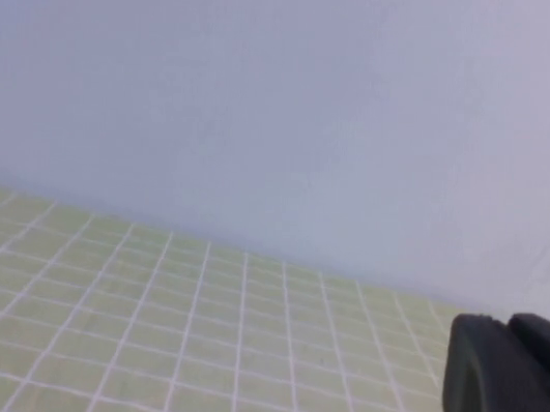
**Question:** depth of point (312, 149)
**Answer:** 77.9 cm

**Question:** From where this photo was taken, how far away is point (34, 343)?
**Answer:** 49.0 cm

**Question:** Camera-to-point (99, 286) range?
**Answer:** 61.5 cm

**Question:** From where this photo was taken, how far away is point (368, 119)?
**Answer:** 76.7 cm

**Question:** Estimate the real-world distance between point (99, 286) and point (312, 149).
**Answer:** 31.2 cm

